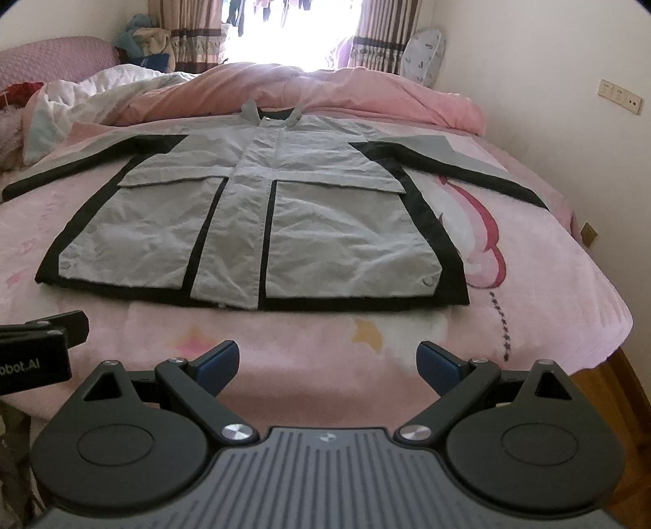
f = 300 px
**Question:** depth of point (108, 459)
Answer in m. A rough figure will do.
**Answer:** In this image, the depth of point (108, 459) is roughly 0.04 m.

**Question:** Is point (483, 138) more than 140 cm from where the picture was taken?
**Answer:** No.

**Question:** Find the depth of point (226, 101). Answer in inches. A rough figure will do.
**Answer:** Point (226, 101) is at a depth of 32 in.

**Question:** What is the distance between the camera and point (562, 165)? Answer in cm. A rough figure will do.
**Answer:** Along the camera's viewing axis, point (562, 165) is 103 cm out.

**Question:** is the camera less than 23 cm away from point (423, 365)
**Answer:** Yes.

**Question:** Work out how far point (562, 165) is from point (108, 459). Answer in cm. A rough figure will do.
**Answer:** The direct distance between point (562, 165) and point (108, 459) works out to 161 cm.

